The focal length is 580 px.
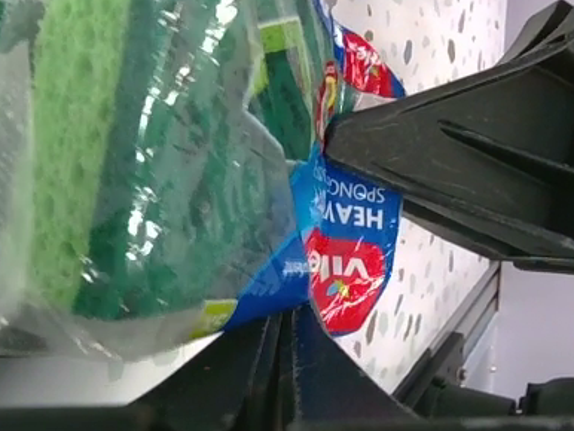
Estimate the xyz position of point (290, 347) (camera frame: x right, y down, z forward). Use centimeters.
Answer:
(0.1, 2.2, 10.0)

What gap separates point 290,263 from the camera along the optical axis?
11.2cm

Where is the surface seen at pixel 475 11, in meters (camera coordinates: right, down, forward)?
(0.157, -0.170, 0.469)

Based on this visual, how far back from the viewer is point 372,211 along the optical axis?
0.164 meters

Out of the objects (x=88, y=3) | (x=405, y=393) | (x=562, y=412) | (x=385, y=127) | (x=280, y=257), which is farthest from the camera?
(x=405, y=393)

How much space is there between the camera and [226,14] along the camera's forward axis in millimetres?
98

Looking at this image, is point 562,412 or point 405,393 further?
point 405,393

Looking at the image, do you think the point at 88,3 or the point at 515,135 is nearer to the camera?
the point at 88,3

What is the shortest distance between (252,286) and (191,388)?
0.091 ft

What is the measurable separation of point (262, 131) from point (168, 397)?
0.163 ft

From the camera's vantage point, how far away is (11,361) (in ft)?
0.450

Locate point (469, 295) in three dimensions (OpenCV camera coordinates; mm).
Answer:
(181, 79, 569)

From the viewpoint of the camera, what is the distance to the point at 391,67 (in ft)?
1.052

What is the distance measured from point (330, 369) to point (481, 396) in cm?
36.1

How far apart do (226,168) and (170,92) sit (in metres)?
0.016

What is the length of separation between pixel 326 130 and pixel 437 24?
26.8cm

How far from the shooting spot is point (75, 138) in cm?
8.8

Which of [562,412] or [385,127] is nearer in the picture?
[385,127]

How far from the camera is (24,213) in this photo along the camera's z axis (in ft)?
0.297

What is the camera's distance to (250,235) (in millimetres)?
105

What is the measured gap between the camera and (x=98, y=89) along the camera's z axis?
0.088m

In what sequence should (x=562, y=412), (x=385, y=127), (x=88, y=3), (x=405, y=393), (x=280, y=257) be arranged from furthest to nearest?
(x=405, y=393) → (x=562, y=412) → (x=385, y=127) → (x=280, y=257) → (x=88, y=3)

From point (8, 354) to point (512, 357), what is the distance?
0.663m
